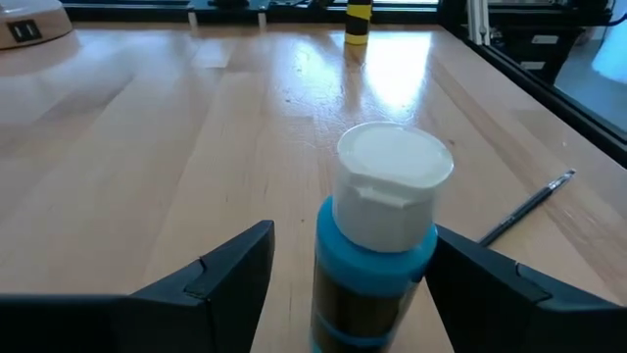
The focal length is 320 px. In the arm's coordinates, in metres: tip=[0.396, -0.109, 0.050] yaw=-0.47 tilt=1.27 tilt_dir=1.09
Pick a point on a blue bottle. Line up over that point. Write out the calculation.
Blue bottle: at (375, 233)
Where the gripper would land: (345, 235)
Gap right in the image: about 0.002 m
Gap up in the image: about -0.025 m
Image right, in the arm's axes = (cos(yaw), sin(yaw)) = (cos(-0.47), sin(-0.47)) = (0.892, -0.453)
Image up, in the arm's axes = (-sin(yaw), cos(yaw)) = (0.453, 0.892)
Move = gap right * image right + gap up * image up = 0.002 * (0.892, -0.453) + (-0.025) * (0.453, 0.892) = (-0.010, -0.023) m
New position = tip + move = (0.396, -0.109) + (-0.010, -0.023) = (0.386, -0.132) m
Distance to move = sqrt((-0.010)^2 + (-0.023)^2) = 0.025 m
Lined up to begin with (within 0.02 m)? 0.025 >= 0.02, so no
